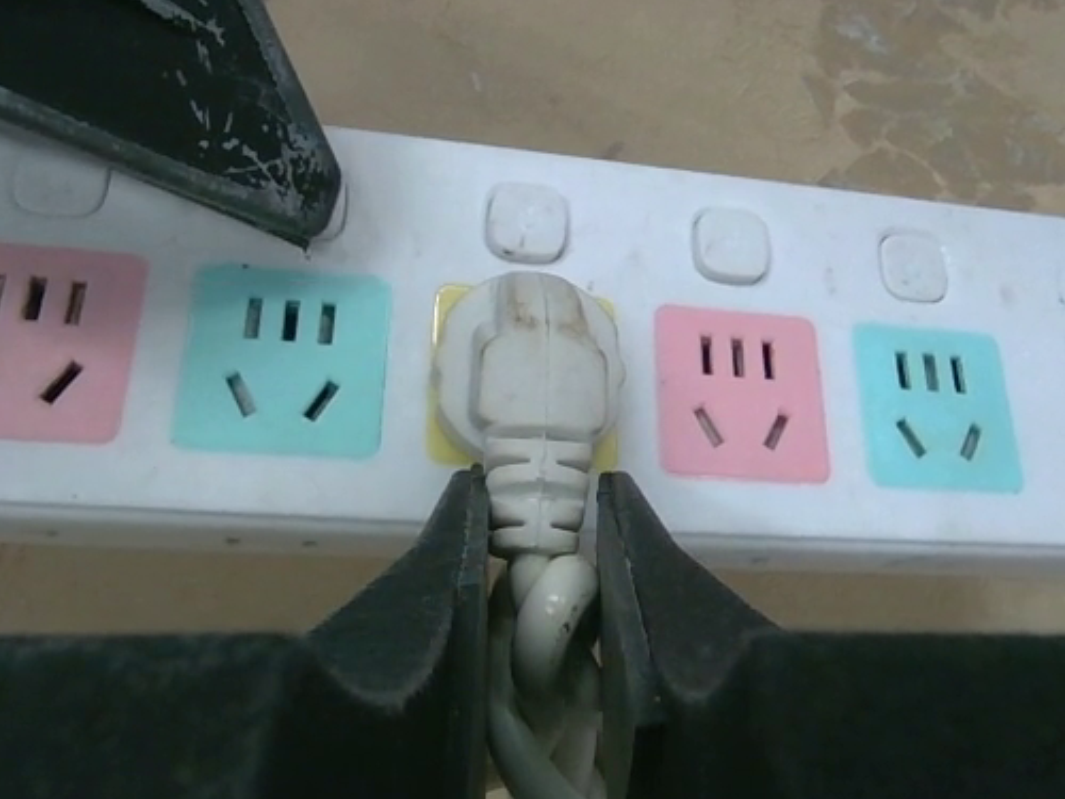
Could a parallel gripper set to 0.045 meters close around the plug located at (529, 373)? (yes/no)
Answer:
yes
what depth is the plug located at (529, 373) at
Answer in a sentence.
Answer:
The distance between the lens and the plug located at (529, 373) is 14.1 centimeters.
